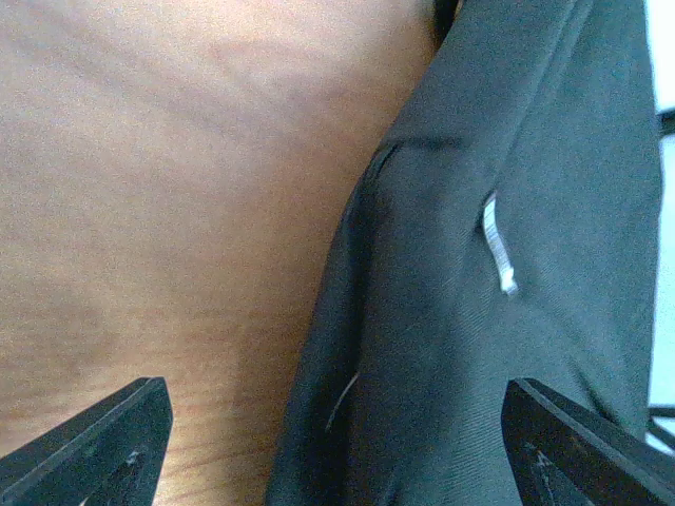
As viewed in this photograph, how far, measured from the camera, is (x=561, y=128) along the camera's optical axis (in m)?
0.233

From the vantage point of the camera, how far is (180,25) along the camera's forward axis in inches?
5.32

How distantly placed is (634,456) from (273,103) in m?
0.151

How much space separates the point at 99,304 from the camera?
0.357ft

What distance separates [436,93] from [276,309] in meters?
0.107

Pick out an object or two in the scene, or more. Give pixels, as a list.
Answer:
- bag [507, 265]

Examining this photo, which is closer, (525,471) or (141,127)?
(525,471)

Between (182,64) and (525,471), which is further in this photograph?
(182,64)

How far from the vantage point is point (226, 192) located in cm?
14.1

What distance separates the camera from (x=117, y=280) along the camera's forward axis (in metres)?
0.113

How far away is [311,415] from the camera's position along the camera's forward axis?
139mm

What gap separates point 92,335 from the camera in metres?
0.107

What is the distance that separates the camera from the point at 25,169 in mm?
100

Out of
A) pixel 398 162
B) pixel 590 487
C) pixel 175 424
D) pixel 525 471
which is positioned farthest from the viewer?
pixel 398 162

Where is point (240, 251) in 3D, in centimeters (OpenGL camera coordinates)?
(-3.2, 0.1, -14.3)

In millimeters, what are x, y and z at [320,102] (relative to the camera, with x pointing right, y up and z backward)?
(-6, 67, -181)

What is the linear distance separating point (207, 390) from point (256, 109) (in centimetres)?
10.1

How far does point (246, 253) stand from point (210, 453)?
6.5 centimetres
